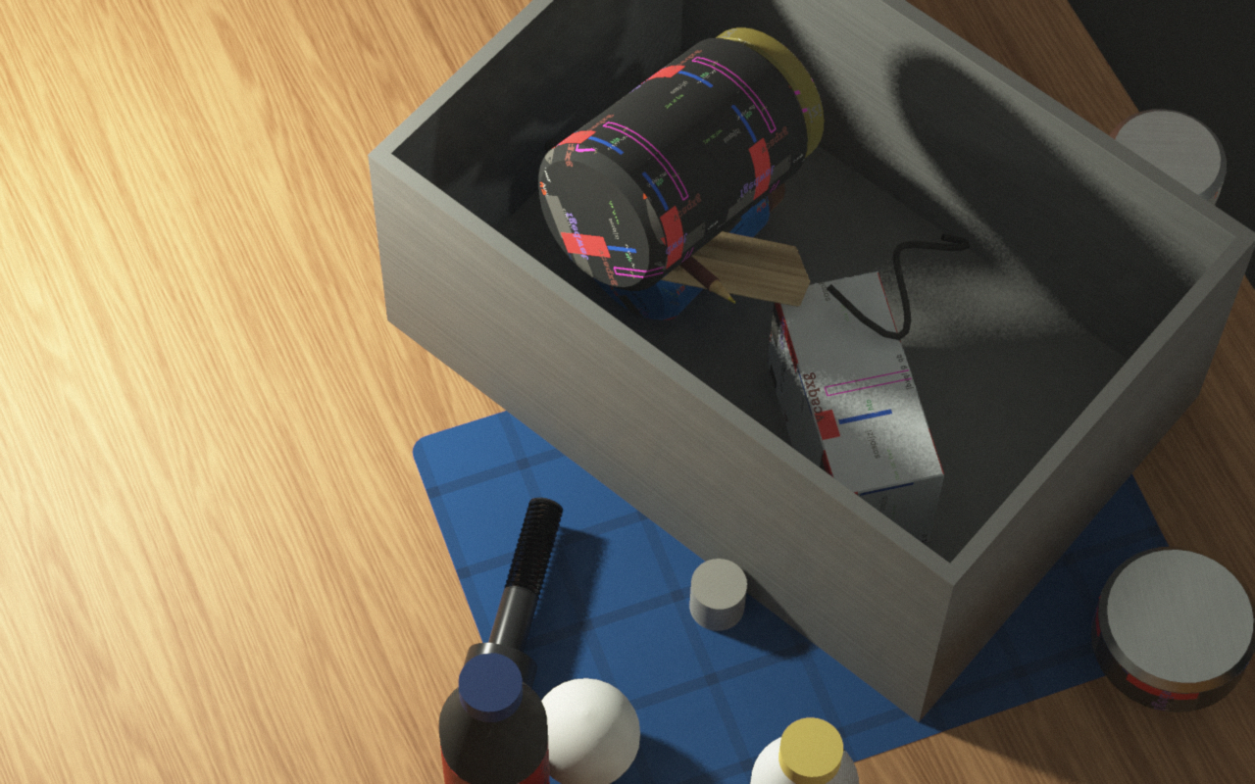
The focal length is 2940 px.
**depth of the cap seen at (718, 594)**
about 5.1ft

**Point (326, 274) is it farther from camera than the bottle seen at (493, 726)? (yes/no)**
yes

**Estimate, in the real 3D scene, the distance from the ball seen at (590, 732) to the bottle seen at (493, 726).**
about 0.4ft

